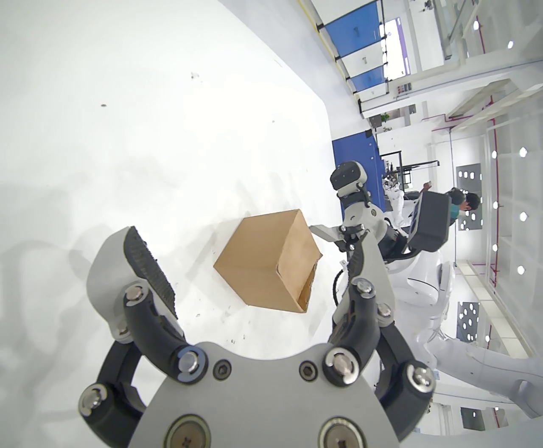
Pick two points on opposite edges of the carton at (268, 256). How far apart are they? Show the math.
Real size ≈ 11.7 cm
Edge pixels: (255, 306), (281, 211)
Size in pixels = √((281 - 255)² + (306 - 211)²) = 98 px
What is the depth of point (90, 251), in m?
0.129
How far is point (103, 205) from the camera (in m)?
0.138
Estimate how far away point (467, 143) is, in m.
5.014
